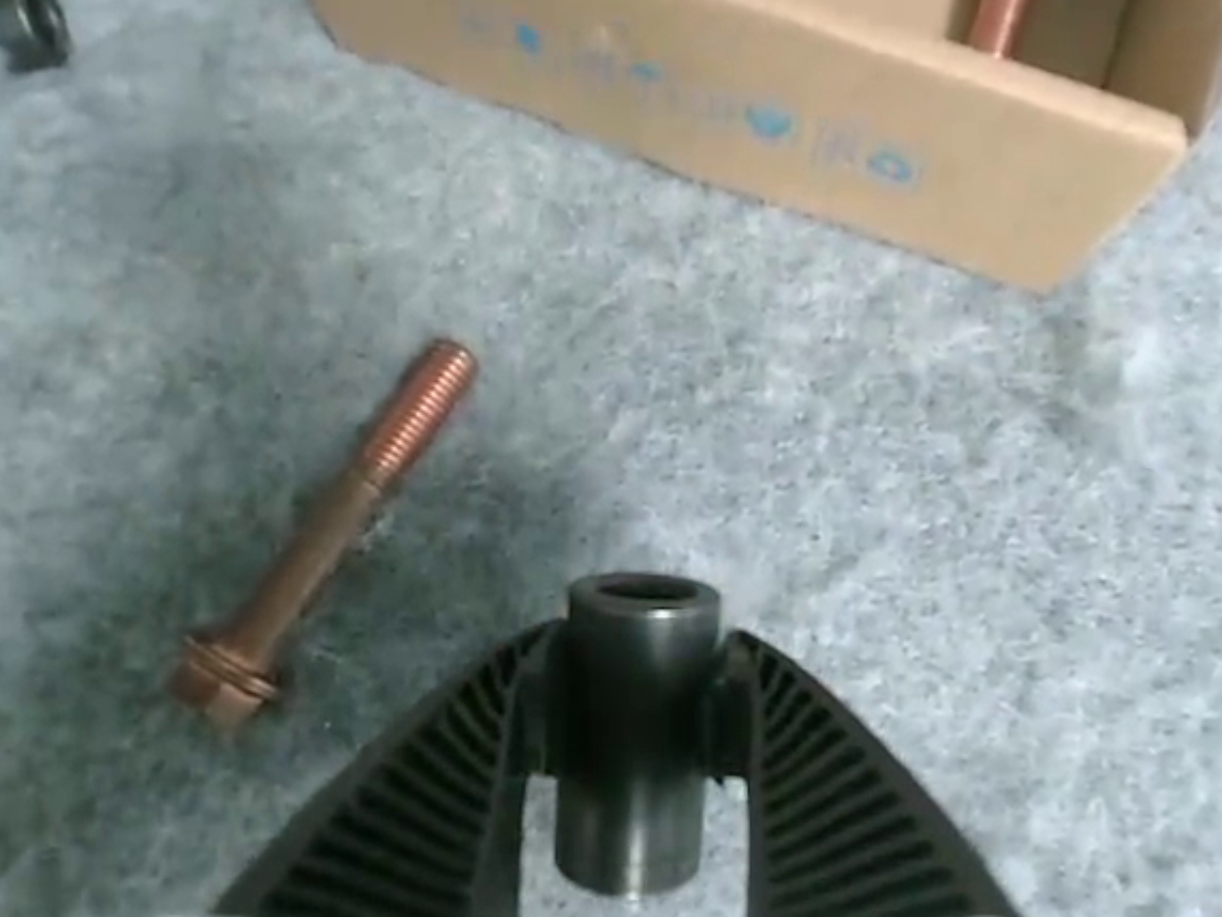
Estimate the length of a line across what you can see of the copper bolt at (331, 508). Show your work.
Physical size ≈ 7.3 cm
Edges: (204, 711), (437, 340)
Size in pixels = sqrt((437 - 204)^2 + (711 - 340)^2) = 438 px
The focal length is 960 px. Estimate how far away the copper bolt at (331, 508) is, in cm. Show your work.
Distance = focal length * physical size / size in pixels = 960 * 7.3 / 438 = 16.0 cm
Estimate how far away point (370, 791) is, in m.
0.09
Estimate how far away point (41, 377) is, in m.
0.17
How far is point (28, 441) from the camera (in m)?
0.17
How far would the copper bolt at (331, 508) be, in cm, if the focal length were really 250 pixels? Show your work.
Distance = focal length * physical size / size in pixels = 250 * 7.3 / 438 = 4.2 cm
